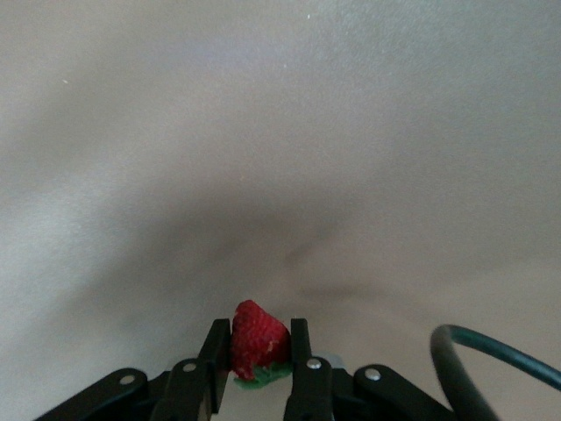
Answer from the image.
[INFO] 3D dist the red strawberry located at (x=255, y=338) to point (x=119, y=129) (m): 0.120
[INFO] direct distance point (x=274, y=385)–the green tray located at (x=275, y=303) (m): Not in this picture.
